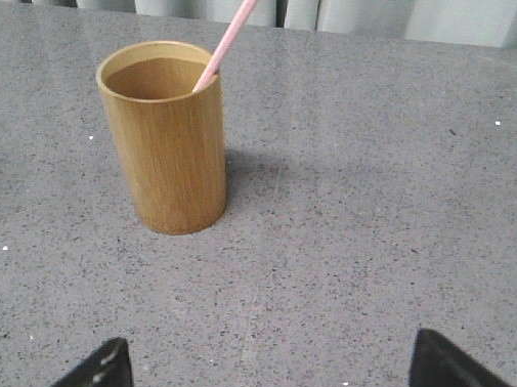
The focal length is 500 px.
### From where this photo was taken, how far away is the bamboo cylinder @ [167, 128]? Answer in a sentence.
Along the camera's viewing axis, the bamboo cylinder @ [167, 128] is 33.3 cm out.

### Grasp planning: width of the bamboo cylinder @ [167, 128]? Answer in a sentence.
The bamboo cylinder @ [167, 128] measures 7.8 cm across.

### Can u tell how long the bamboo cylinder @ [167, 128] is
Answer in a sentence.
The true length of the bamboo cylinder @ [167, 128], not its pixel size, is 14.6 cm.

